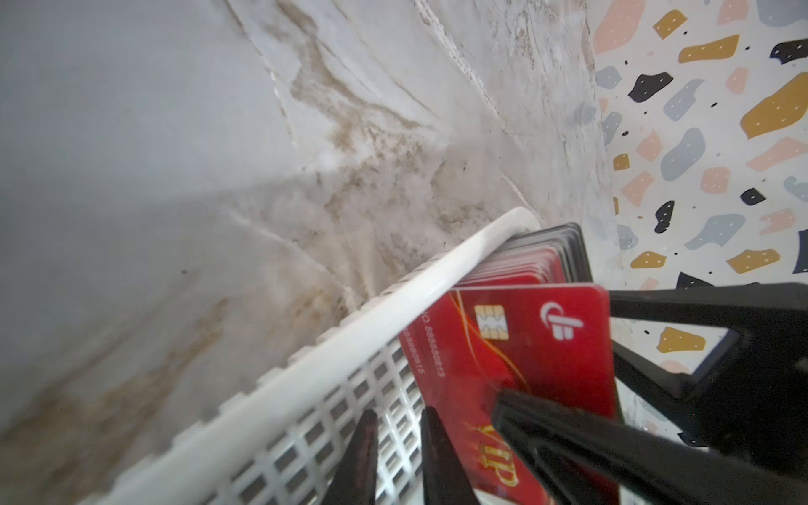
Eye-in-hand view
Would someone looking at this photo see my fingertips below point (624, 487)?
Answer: No.
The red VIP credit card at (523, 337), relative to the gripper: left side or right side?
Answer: Right.
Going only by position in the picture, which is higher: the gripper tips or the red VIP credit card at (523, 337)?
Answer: The red VIP credit card at (523, 337).
